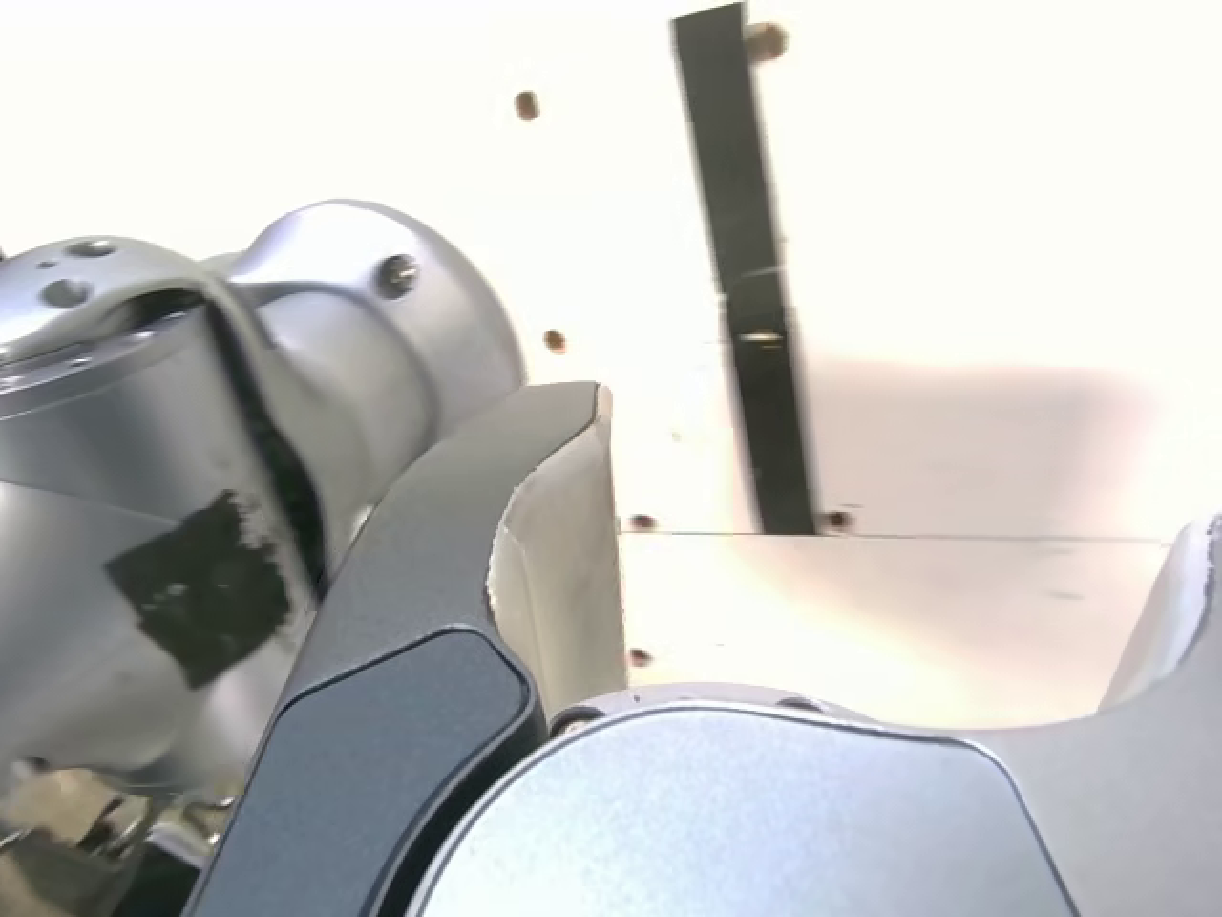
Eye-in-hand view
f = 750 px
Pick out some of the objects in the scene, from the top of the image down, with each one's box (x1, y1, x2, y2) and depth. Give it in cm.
- black tape strip: [672, 4, 817, 535], 17.4 cm
- black tape strip: [206, 306, 328, 594], 17.9 cm
- black tape strip: [105, 491, 290, 688], 15.8 cm

